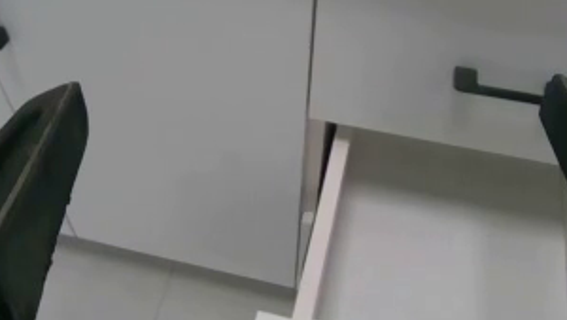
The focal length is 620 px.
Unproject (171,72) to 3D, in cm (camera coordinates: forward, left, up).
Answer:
(68.5, 12.5, 9.7)

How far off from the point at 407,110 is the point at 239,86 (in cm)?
18.1

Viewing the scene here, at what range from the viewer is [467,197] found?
858 millimetres

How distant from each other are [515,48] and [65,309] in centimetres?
91.1

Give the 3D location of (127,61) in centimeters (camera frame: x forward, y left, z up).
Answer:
(68.5, 17.3, 10.9)

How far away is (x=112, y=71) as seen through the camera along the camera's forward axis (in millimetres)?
706

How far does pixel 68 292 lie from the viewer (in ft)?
3.79

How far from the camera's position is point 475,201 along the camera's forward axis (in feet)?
2.81

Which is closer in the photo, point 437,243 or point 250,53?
point 250,53

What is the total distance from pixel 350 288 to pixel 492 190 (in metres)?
0.25

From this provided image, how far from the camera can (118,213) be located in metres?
0.99

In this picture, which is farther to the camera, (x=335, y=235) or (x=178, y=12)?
(x=335, y=235)

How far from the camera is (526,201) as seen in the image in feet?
2.82

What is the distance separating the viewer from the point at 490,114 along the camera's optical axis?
2.074ft

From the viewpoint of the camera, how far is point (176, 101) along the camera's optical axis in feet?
2.38

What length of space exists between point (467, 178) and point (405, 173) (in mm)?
86
